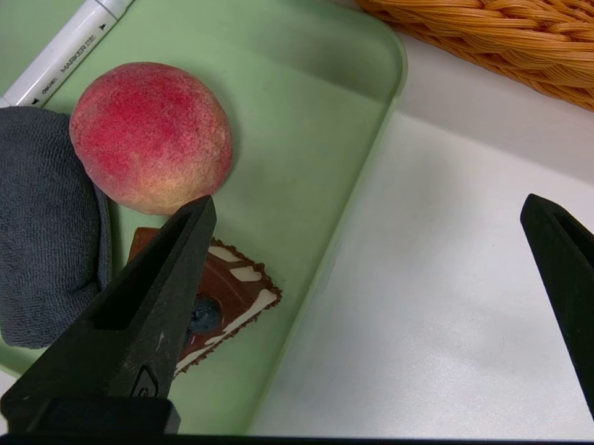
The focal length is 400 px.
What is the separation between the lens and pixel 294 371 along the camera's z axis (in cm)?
22.4

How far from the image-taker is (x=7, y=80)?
27.1cm

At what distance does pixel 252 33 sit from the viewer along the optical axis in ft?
0.819

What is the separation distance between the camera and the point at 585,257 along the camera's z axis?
82 millimetres

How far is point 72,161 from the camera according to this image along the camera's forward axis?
0.226 meters

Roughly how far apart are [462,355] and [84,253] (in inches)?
8.18

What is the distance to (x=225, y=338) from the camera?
0.735 feet

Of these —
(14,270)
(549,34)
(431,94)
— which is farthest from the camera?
(431,94)

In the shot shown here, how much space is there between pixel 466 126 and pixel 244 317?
162mm

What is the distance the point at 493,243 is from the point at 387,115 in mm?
93

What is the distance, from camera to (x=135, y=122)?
6.96 inches

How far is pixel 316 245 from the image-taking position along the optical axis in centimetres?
22.8

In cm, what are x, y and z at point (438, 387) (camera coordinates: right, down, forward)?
(7.7, 9.0, 21.1)

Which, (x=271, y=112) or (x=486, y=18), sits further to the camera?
(x=271, y=112)

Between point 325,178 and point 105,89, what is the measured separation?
4.56 inches

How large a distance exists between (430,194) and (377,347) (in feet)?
0.297

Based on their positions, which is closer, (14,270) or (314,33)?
(14,270)

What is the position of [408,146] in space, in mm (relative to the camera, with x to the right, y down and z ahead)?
(65, -44, 228)

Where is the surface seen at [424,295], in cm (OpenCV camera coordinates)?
(7.1, 4.0, 21.8)

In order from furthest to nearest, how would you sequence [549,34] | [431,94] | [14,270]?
[431,94], [14,270], [549,34]

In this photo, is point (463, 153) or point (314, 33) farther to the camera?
point (314, 33)

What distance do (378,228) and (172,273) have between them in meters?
0.156

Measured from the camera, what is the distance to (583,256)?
3.22 inches
